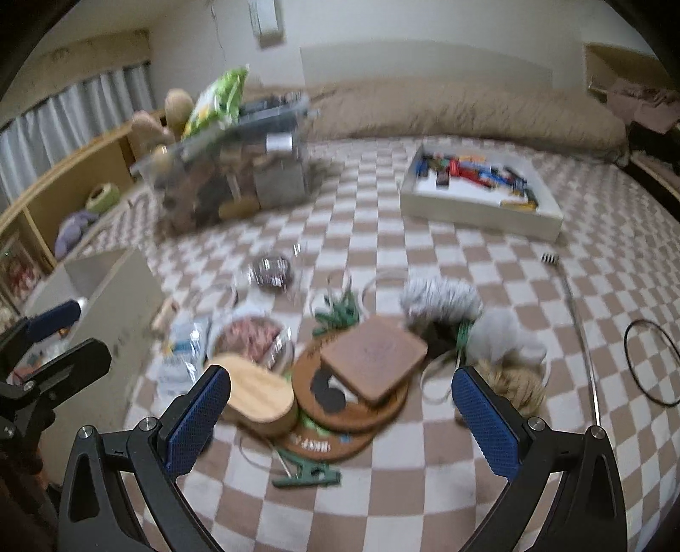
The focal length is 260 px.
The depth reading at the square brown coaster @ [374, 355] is 207 mm.
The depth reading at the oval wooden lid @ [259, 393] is 180 mm.
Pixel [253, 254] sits 383 mm from the camera.
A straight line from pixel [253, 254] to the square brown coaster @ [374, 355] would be 264 mm long.
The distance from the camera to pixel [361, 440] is 175 mm.
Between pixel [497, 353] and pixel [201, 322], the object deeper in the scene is pixel [201, 322].
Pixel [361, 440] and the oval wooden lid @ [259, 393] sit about 84 mm from each other.
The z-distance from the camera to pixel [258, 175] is 444 mm.
